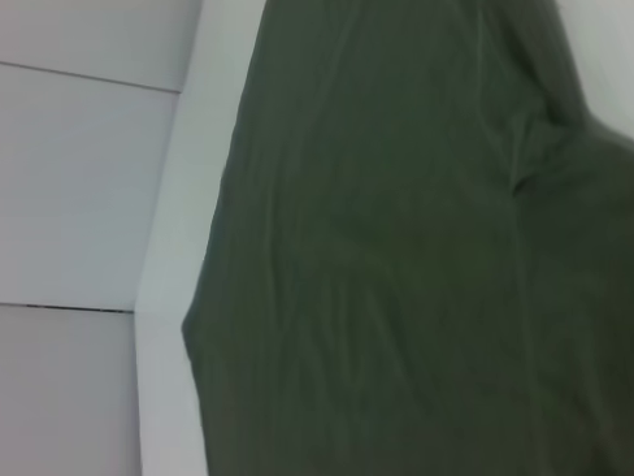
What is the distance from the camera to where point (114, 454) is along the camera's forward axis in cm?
108.7

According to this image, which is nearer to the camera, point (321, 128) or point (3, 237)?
point (321, 128)

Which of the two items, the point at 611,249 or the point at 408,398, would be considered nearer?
the point at 611,249

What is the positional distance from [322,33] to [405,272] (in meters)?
0.21

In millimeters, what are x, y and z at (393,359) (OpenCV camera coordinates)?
(36, 57, 371)

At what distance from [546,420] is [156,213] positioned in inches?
36.99

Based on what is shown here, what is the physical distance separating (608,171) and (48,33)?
2.725 ft

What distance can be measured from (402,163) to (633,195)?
160mm

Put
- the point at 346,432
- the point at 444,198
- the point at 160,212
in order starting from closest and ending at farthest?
1. the point at 444,198
2. the point at 346,432
3. the point at 160,212

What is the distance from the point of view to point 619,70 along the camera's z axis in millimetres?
254

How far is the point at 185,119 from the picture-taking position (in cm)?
98.8

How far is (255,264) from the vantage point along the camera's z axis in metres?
0.62

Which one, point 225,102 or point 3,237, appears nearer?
point 225,102

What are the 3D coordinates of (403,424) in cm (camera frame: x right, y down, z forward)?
(3.9, 8.4, 35.4)

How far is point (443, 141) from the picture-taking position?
0.34m

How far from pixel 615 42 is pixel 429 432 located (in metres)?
0.17

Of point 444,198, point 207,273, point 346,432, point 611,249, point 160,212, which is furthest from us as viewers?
point 160,212

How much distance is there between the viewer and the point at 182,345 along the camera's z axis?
870 millimetres

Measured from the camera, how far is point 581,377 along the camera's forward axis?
24.3 cm

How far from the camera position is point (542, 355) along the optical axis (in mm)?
263

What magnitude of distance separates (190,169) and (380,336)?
577 millimetres

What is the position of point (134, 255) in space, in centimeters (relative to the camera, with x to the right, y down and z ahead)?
(-27.7, 2.7, 119.4)

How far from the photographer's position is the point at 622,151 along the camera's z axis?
0.790 feet
